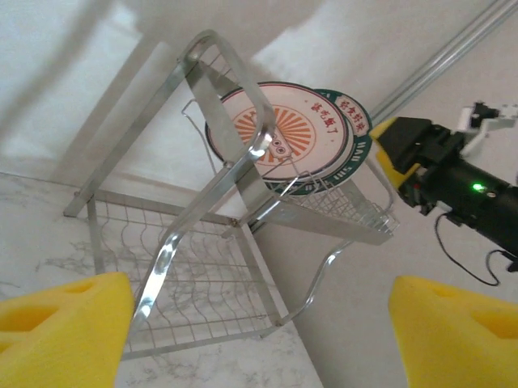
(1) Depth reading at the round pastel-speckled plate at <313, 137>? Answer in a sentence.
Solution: The distance between the lens and the round pastel-speckled plate at <313, 137> is 0.411m.
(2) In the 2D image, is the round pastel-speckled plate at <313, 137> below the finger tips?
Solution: No.
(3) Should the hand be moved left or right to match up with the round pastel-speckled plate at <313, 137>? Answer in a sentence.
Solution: From the hand's current position, the round pastel-speckled plate at <313, 137> is to the right.
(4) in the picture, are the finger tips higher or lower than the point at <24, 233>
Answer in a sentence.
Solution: In the picture, the finger tips appear lower than the point at <24, 233>.
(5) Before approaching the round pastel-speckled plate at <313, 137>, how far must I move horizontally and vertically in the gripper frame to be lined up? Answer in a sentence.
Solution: To line the gripper up with the round pastel-speckled plate at <313, 137> in its own frame, it should move 0.065m right and 0.067m down.
